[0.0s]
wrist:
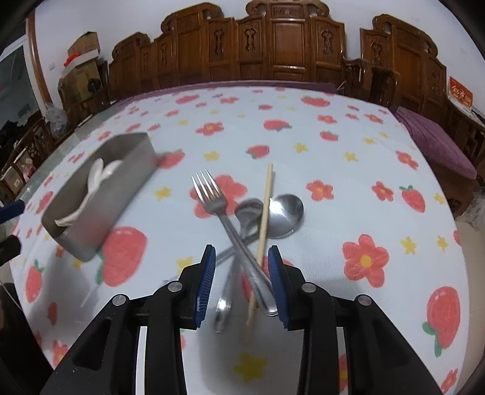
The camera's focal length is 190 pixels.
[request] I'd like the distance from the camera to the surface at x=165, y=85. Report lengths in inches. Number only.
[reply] 48.9
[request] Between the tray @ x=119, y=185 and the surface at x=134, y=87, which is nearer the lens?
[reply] tray @ x=119, y=185
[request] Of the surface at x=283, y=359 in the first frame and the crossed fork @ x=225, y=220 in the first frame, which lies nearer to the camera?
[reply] surface at x=283, y=359 in the first frame
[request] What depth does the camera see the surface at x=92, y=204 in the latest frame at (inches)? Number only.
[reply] 6.7
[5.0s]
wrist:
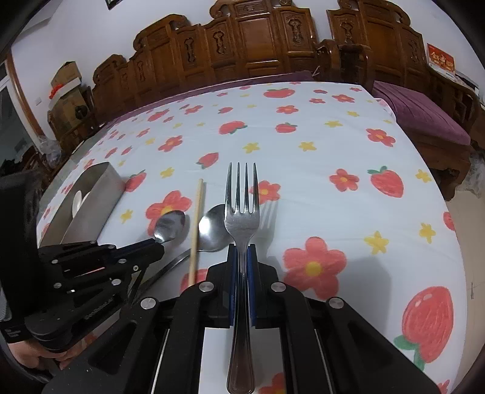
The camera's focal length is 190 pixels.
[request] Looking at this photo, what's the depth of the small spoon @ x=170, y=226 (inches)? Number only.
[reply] 7.1
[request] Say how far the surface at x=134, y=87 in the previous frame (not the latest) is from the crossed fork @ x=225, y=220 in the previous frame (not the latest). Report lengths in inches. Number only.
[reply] 71.5
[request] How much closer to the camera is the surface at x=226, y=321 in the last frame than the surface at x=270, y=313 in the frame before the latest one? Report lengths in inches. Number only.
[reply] 2.4
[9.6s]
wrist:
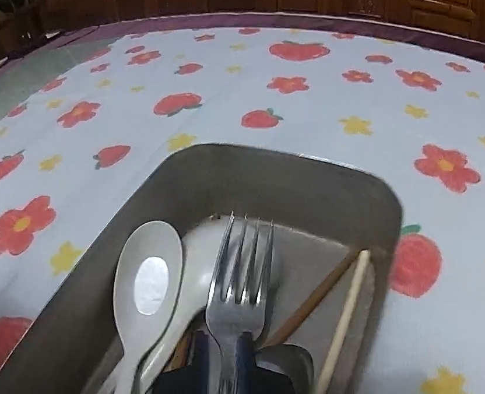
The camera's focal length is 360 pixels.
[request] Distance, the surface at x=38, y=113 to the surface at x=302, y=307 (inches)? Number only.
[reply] 17.0
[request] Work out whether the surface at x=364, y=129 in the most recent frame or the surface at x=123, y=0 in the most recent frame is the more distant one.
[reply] surface at x=123, y=0 in the most recent frame
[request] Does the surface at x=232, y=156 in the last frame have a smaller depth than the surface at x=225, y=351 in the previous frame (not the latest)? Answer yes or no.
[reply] No.
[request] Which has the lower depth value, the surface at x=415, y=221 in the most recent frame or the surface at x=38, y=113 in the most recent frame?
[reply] surface at x=415, y=221 in the most recent frame
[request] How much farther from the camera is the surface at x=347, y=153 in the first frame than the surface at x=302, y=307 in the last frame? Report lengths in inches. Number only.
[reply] 3.5
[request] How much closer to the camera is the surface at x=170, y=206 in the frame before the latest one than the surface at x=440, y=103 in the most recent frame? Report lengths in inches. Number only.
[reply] 3.8
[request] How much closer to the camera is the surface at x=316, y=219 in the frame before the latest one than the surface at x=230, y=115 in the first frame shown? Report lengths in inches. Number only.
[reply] 8.5
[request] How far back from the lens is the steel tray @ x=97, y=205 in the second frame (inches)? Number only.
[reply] 8.8
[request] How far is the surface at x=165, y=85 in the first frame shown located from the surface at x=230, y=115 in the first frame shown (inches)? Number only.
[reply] 50.0
